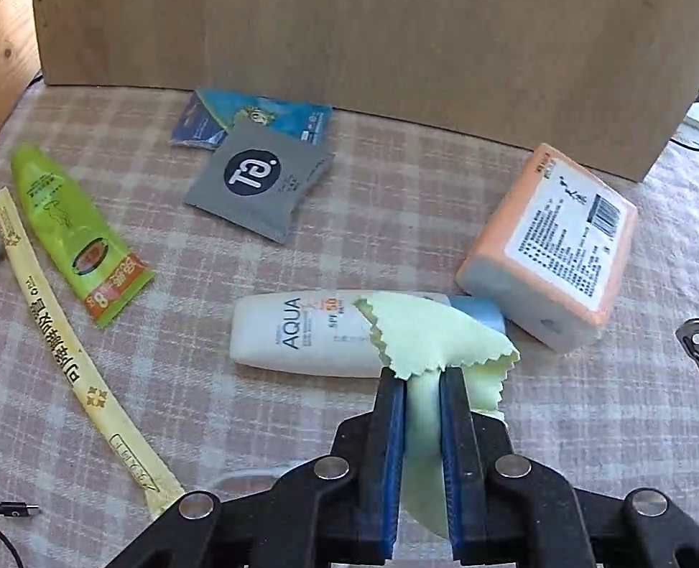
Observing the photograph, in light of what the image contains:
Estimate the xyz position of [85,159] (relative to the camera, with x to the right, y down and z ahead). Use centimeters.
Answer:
(-19.1, -8.3, 26.4)

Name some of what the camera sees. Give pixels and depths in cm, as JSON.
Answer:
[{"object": "pale green cloth", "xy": [431, 335], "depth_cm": 12.5}, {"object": "green tube", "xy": [72, 231], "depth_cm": 22.9}, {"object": "white AQUA sunscreen bottle", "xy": [294, 333], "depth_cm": 20.9}, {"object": "long yellow packet", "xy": [65, 353], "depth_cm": 20.1}, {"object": "grey sachet", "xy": [258, 184], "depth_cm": 26.0}]

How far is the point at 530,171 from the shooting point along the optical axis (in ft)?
0.803

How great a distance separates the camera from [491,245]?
21.9 centimetres

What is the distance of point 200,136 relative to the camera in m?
0.275

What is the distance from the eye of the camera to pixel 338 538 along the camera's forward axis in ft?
0.211

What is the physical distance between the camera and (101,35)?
259 millimetres

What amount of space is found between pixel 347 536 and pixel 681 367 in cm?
30.1

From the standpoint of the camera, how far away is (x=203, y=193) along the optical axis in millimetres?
258

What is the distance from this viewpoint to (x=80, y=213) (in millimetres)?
235

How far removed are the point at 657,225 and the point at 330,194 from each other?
270 millimetres

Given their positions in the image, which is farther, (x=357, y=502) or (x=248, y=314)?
(x=248, y=314)

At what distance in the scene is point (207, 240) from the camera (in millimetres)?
251

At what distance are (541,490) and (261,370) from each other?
0.584ft

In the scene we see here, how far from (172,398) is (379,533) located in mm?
178

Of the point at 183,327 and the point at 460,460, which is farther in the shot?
the point at 183,327

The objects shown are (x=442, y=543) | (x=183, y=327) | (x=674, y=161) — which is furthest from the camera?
(x=674, y=161)

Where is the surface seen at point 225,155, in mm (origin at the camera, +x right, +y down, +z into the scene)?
(-81, -81, 268)
